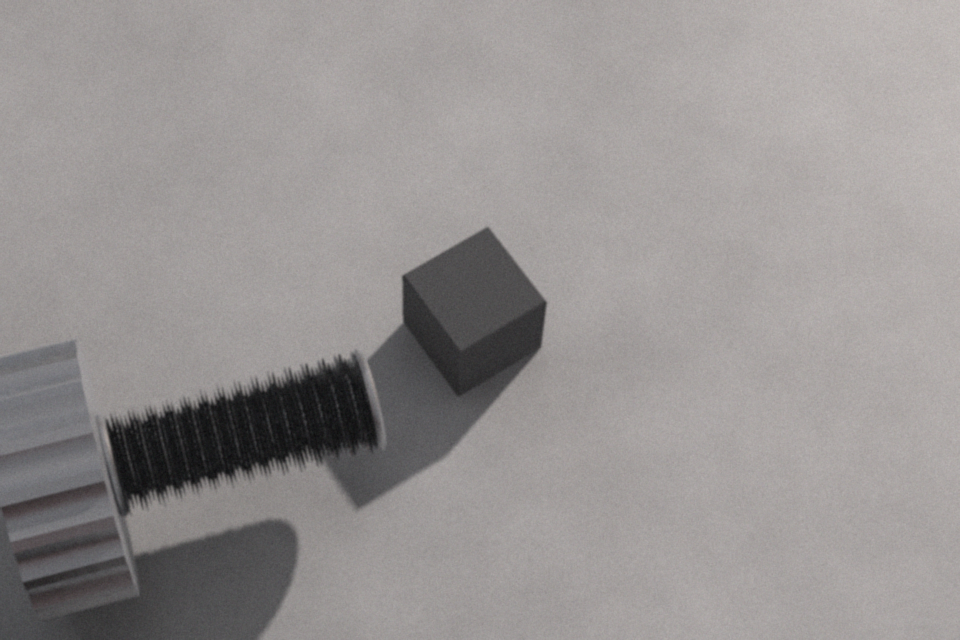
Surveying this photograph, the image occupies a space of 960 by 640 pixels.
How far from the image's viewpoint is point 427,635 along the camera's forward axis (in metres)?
0.358

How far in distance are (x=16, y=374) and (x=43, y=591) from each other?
0.123 feet

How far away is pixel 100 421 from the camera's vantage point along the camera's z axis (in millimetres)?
341

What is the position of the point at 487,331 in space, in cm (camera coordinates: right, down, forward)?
(0.1, 0.2, 36.5)

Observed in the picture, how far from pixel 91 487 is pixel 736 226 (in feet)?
0.493

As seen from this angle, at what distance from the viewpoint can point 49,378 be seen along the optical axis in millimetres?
331

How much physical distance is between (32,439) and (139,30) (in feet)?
0.420

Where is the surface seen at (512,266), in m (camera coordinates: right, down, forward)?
(0.006, -0.010, 0.372)

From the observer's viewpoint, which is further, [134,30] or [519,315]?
[134,30]

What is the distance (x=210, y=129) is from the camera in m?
0.408

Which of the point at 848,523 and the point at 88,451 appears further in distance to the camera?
the point at 848,523

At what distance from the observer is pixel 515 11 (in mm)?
425

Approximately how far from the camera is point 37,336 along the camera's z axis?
1.261 ft

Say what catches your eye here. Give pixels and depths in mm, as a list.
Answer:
- block (473, 311): 367 mm

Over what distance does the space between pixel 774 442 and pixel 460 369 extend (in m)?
0.064

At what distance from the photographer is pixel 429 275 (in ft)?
1.215

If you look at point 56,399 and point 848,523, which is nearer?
point 56,399

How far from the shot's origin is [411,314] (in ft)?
1.244
